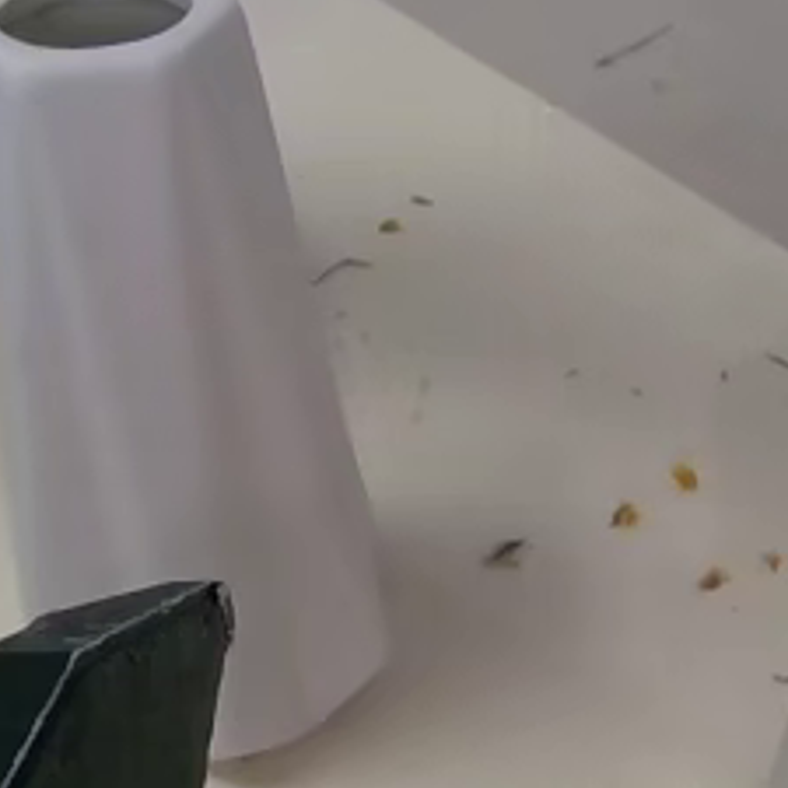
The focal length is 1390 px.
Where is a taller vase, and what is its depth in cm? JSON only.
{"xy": [180, 446], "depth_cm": 23.9}
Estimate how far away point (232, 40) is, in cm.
21.8
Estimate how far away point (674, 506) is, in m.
0.357
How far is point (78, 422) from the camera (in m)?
0.236
